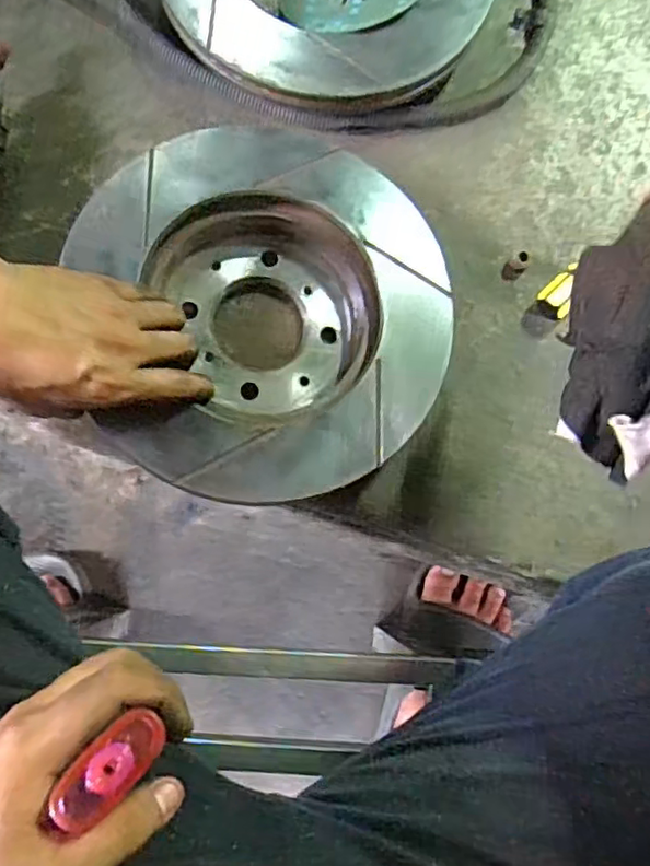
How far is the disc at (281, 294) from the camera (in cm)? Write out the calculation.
Opposite edges: (62, 265), (446, 265)
Physical size ≈ 26.3 cm
Size in the image = 446 - 62 = 384 px
Focal length ≈ 690 px
Distance from the camera = focal length × physical size / size in the image = 690 × 26.3 / 384 = 47.3 cm
